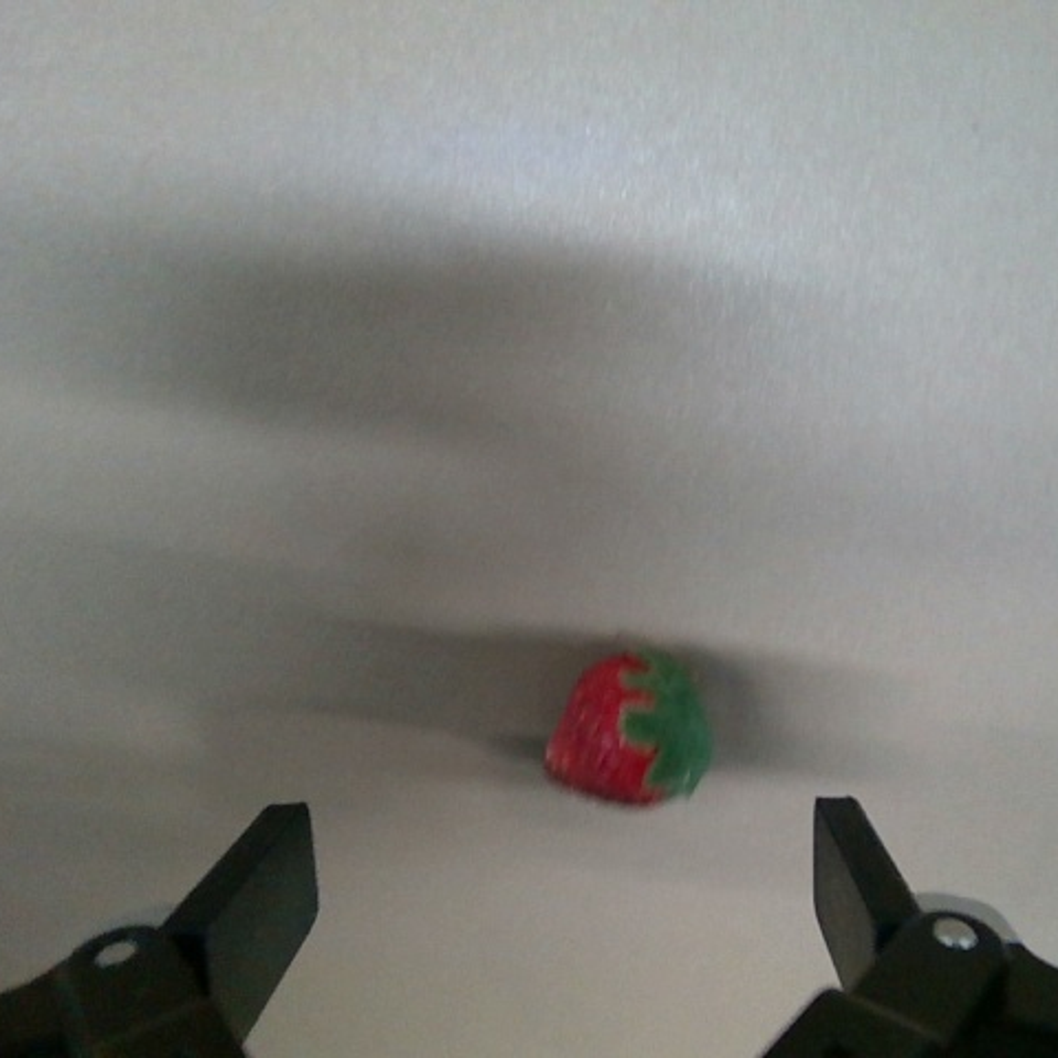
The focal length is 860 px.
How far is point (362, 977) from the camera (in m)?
0.19
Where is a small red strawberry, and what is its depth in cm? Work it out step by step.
Location: (631, 739)
Edge pixels: (569, 698), (709, 763)
Apparent size = √((709 − 569)² + (763 − 698)²) = 154 px
Real size ≈ 3.0 cm
Depth = focal length × real size ÷ apparent size = 860 × 3.0 ÷ 154 = 16.8 cm
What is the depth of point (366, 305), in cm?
15.2
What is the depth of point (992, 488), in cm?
16.8
